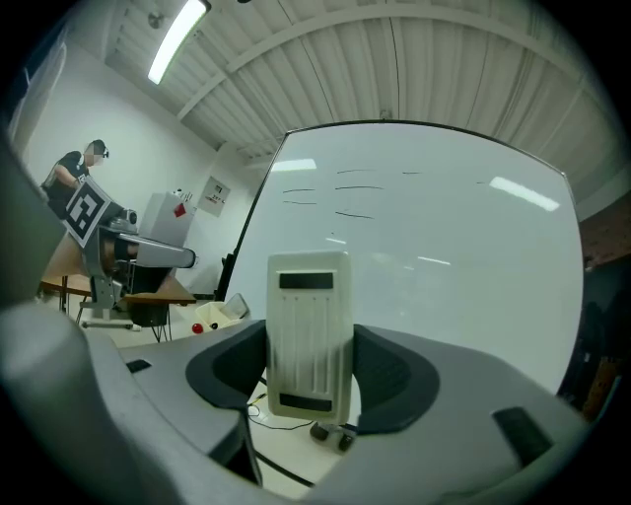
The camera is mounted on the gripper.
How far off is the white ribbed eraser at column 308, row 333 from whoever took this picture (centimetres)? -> 8 centimetres
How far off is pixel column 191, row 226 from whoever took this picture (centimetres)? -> 195 centimetres
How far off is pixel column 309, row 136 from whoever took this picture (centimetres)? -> 49 centimetres
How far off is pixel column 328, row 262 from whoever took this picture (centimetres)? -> 9 centimetres
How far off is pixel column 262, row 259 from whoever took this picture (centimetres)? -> 42 centimetres
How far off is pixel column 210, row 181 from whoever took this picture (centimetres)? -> 204 centimetres
